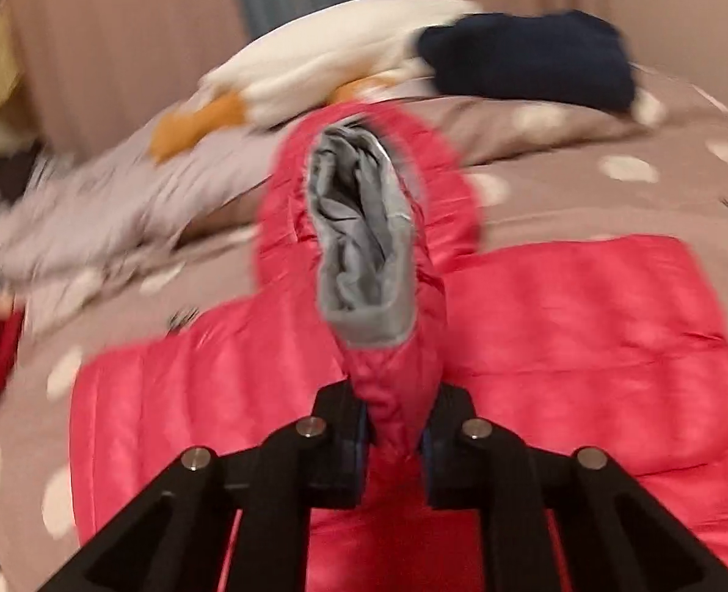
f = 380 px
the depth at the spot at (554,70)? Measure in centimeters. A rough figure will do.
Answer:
It's about 35cm away.
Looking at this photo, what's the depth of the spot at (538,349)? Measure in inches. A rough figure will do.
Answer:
That's 7in.
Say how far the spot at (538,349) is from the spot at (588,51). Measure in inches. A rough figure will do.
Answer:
My estimate is 17in.
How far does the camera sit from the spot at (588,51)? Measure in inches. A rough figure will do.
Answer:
It's about 13in away.
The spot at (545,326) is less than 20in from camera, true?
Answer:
yes
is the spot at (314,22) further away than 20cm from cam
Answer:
yes
